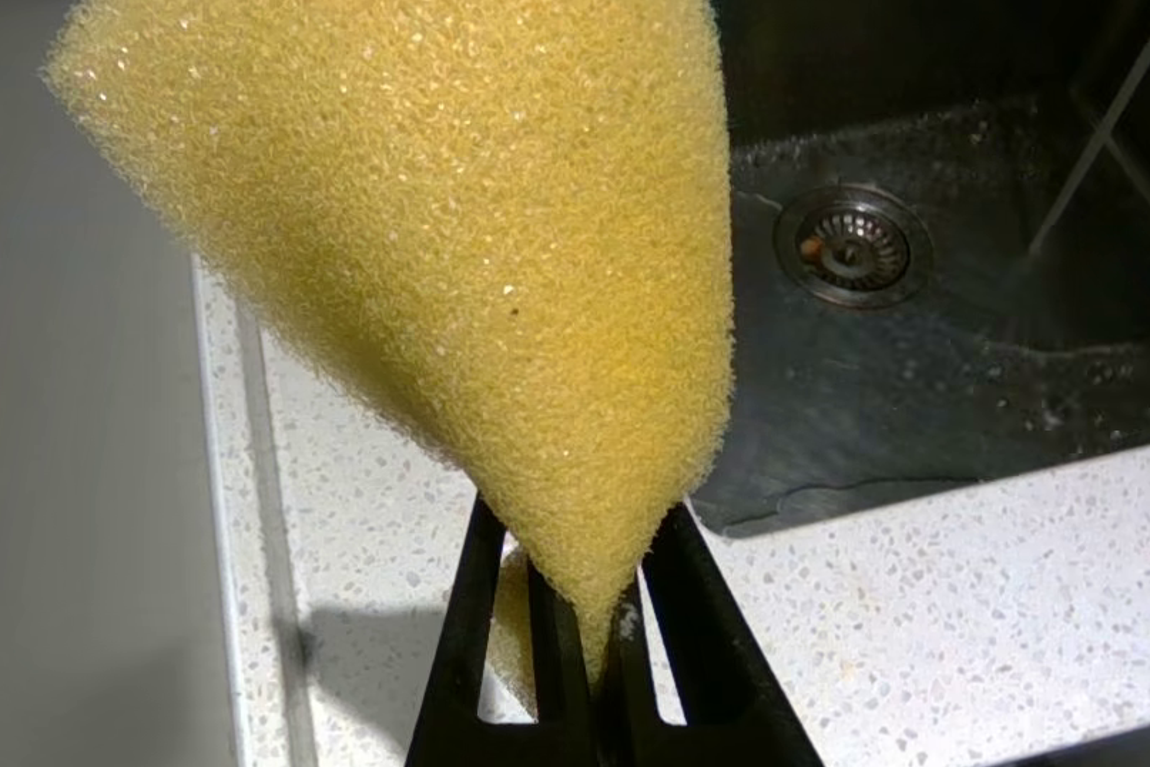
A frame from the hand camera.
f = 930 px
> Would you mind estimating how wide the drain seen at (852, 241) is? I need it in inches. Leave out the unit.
4.5
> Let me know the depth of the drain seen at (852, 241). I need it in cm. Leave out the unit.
70.8
